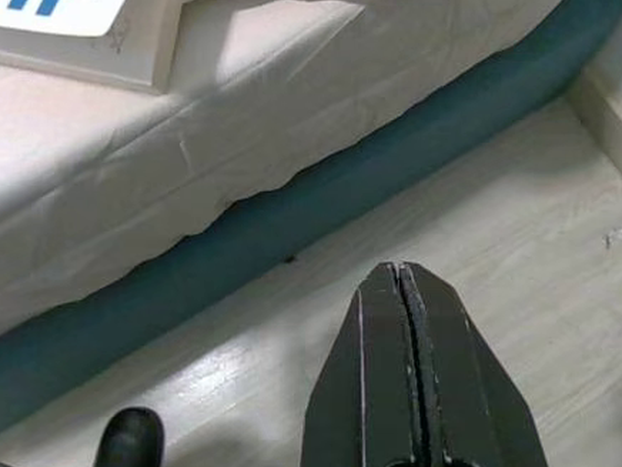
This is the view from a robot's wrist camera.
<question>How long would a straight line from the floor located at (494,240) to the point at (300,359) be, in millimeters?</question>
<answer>I get 277 millimeters.</answer>
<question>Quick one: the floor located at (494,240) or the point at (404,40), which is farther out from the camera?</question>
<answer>The floor located at (494,240).</answer>
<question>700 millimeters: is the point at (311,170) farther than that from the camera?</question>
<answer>no</answer>
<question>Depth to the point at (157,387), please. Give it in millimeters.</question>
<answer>About 704 millimeters from the camera.</answer>
